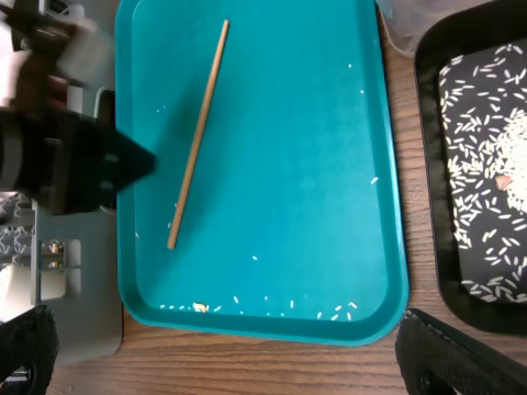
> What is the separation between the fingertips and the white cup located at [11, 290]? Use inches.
13.9 inches
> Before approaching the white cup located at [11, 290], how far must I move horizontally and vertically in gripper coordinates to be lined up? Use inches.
8.7 inches left and 6.6 inches down
